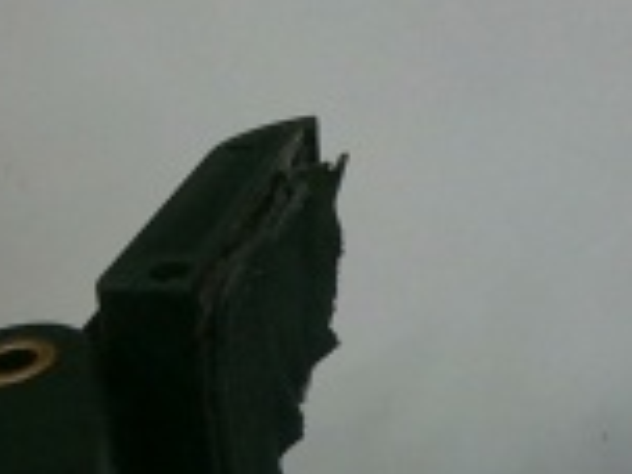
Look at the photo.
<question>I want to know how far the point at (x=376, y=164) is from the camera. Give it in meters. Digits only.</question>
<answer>0.245</answer>
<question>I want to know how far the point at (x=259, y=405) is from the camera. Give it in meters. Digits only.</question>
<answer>0.083</answer>
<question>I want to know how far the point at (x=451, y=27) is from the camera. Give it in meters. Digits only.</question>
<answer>0.282</answer>
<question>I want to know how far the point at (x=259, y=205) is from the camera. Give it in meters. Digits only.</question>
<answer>0.087</answer>
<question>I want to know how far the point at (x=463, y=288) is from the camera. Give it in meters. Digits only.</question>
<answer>0.213</answer>
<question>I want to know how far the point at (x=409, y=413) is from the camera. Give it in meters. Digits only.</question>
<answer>0.194</answer>
